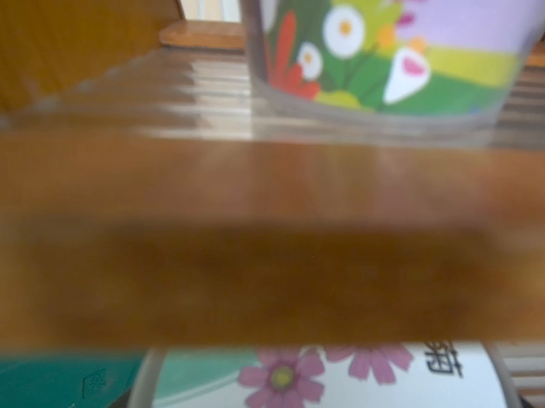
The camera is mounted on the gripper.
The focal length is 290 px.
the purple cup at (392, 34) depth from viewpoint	1.4 in.
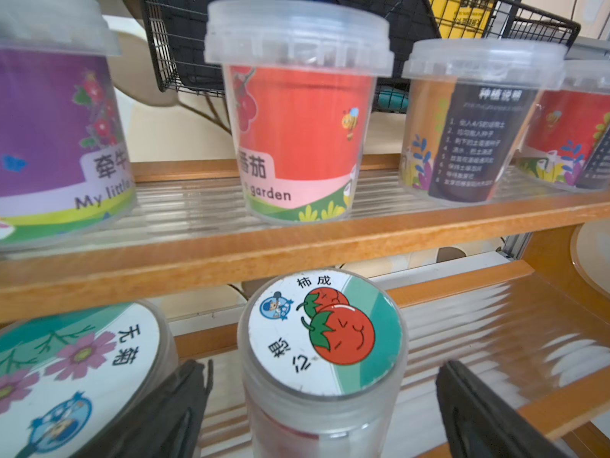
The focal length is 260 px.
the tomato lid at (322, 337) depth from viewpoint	4.6 in.
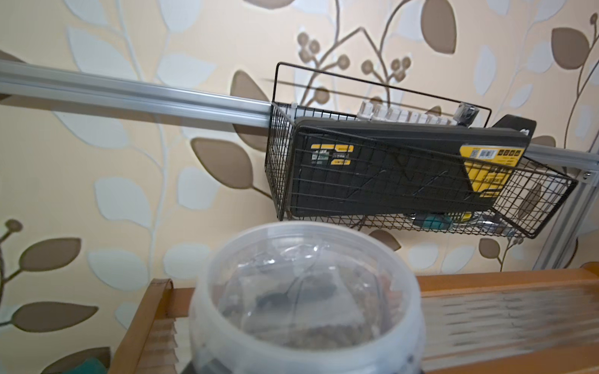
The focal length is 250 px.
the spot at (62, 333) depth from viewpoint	15.5 in.
